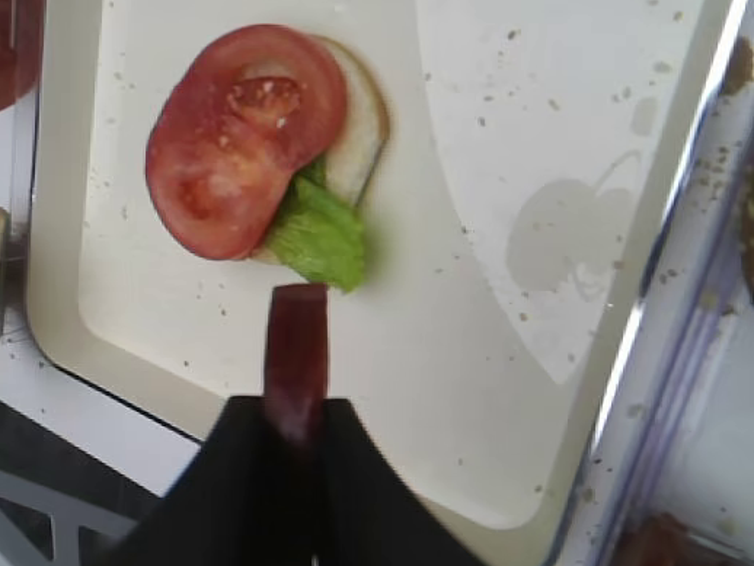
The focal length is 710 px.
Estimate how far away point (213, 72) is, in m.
0.263
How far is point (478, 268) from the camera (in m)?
0.252
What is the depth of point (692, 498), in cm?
23.1
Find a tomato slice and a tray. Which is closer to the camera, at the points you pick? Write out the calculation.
Tomato slice: pixel (256, 105), depth ≈ 25.9 cm
Tray: pixel (545, 104), depth ≈ 23.2 cm
Compare the depths: 23.2 < 25.9
Answer: tray
